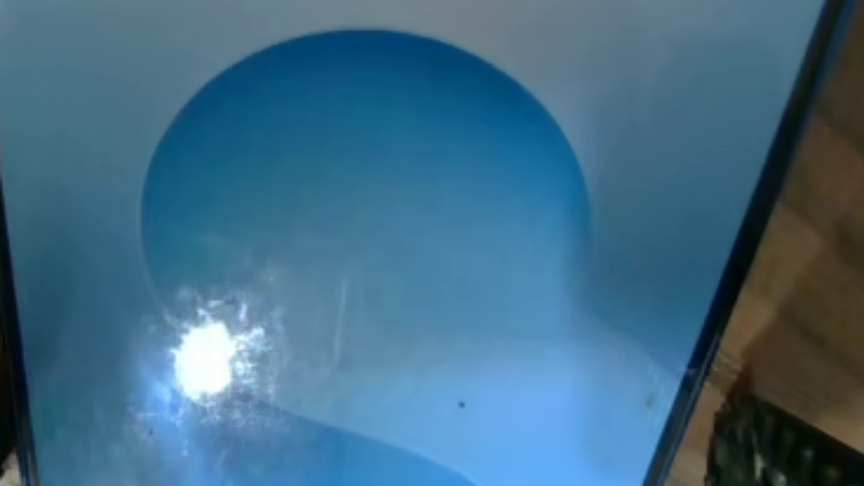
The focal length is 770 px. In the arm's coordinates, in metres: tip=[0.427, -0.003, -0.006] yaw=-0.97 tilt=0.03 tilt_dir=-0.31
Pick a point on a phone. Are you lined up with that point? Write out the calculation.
Phone: pixel (405, 1)
Spot straight below the gripper: (342, 444)
Gap right in the image: about 0.005 m
Gap up in the image: about 0.057 m
Image right, in the arm's axes = (cos(yaw), sin(yaw)) = (cos(-0.97), sin(-0.97)) = (0.565, -0.825)
Image up, in the arm's axes = (-sin(yaw), cos(yaw)) = (0.825, 0.565)
Move = gap right * image right + gap up * image up = 0.005 * (0.565, -0.825) + 0.057 * (0.825, 0.565) = (0.050, 0.028) m
Goal = tip + move = (0.427, -0.003) + (0.050, 0.028) = (0.477, 0.025) m
Length of the move = sqrt(0.050^2 + 0.028^2) = 0.057 m
Lined up (within 0.02 m)? 0.057 >= 0.02, so no
